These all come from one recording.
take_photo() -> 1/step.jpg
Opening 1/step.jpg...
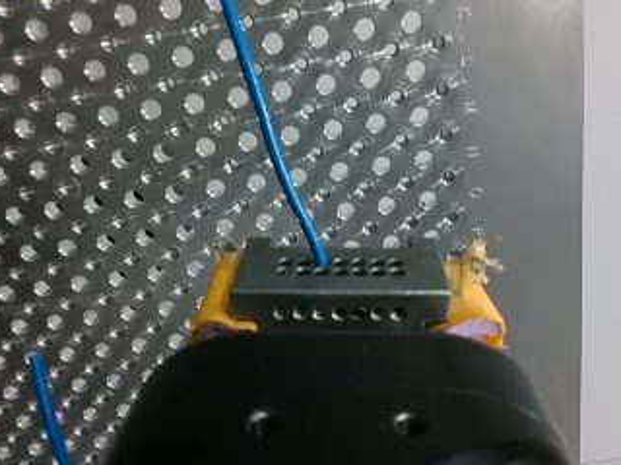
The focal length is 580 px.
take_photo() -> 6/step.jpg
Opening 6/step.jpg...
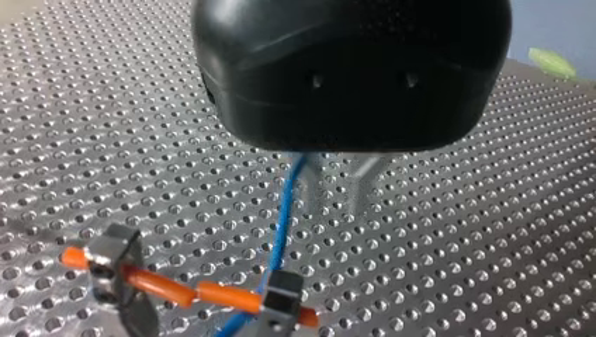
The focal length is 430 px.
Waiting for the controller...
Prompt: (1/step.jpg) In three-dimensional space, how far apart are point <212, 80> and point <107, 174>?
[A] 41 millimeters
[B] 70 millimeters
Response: B

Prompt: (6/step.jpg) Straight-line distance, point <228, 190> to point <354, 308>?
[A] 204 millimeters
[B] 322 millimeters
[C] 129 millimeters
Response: C

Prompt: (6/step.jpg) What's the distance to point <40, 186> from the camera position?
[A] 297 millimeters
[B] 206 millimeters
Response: A

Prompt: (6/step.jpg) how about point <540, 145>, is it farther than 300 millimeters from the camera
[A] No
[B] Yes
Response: B

